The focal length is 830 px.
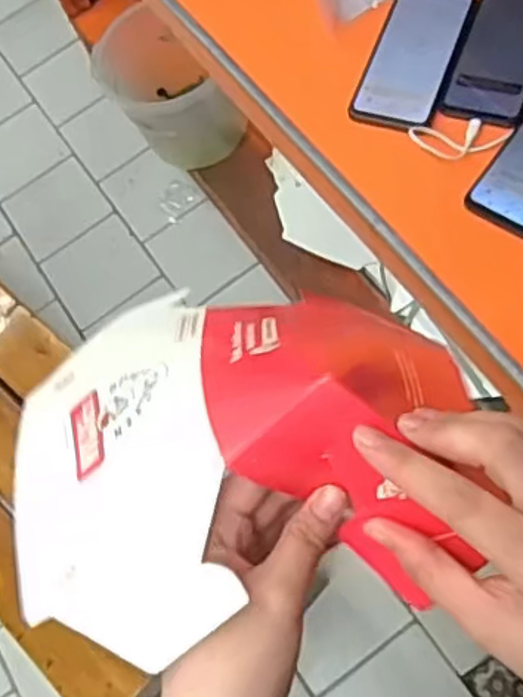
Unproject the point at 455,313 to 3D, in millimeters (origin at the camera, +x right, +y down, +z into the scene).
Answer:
(159, -29, 672)

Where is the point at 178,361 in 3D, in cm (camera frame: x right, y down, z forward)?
(-4.2, 0.6, 42.3)

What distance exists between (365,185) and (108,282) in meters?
1.049

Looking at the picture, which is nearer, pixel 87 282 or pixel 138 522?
pixel 138 522

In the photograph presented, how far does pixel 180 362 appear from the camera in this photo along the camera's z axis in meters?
0.419

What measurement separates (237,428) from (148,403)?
0.071 m

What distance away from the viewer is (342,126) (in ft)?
2.449

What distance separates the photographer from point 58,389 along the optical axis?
48.6cm

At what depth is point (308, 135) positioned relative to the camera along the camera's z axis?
2.473 ft

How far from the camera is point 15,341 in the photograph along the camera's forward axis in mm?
1153

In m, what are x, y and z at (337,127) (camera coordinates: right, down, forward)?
(0.070, -0.203, 0.747)

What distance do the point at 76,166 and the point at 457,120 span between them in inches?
48.31

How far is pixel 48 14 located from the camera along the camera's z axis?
1909mm

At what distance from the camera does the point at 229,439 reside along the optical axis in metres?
0.350

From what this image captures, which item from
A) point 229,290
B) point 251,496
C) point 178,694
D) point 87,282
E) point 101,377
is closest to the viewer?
point 178,694

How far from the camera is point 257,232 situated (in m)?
1.458

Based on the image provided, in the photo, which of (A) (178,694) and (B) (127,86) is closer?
(A) (178,694)

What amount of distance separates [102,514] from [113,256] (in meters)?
1.398

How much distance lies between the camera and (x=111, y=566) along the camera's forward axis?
362mm

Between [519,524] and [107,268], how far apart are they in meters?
1.501

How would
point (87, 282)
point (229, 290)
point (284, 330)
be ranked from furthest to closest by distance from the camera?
point (87, 282) → point (229, 290) → point (284, 330)

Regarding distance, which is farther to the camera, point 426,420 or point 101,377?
point 101,377

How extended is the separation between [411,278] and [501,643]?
423 mm
